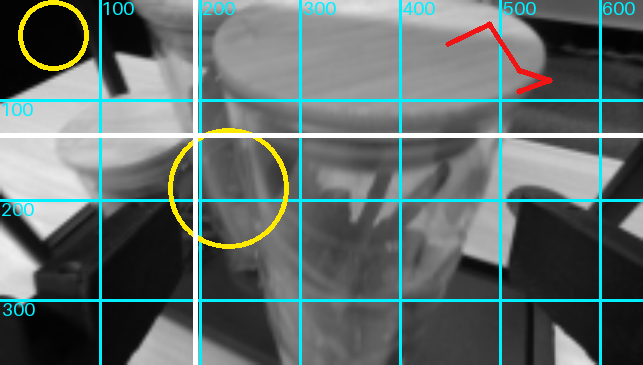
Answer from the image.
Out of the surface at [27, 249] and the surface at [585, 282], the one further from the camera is the surface at [27, 249].
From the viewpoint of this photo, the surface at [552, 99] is 155.3 centimeters away.
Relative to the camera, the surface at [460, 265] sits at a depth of 21.2 centimeters.
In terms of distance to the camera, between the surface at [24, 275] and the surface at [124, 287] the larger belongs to the surface at [24, 275].
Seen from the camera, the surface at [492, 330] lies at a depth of 18.7 centimeters.
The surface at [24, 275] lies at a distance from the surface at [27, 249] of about 3.2 centimeters.
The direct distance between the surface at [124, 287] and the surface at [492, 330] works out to 18.3 centimeters.
